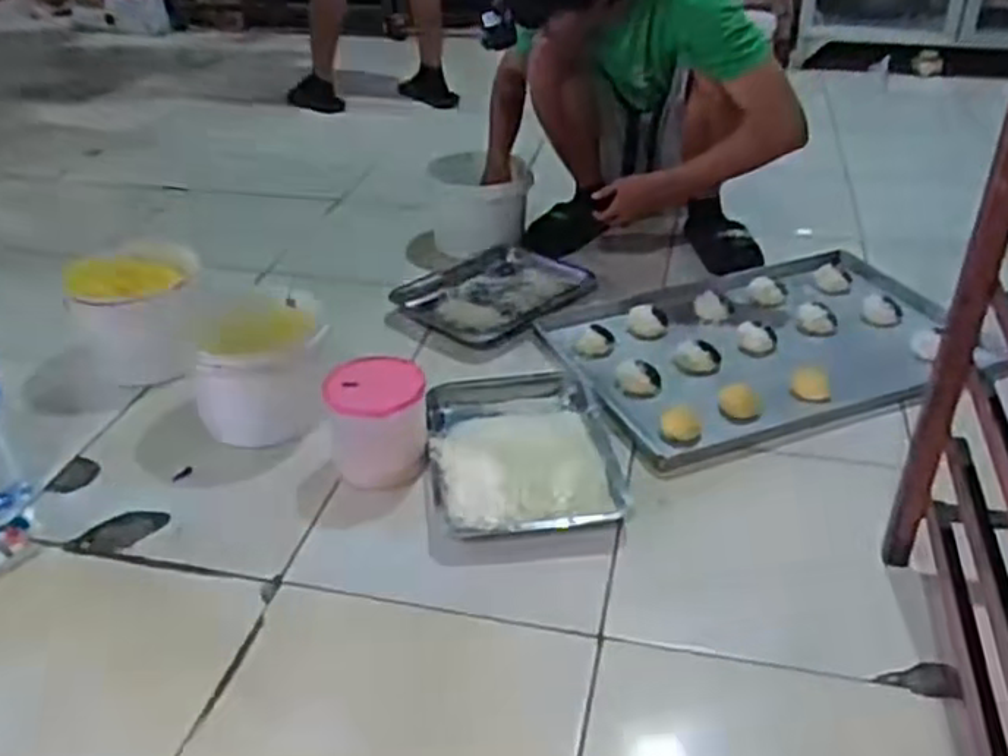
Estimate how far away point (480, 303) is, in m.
1.804
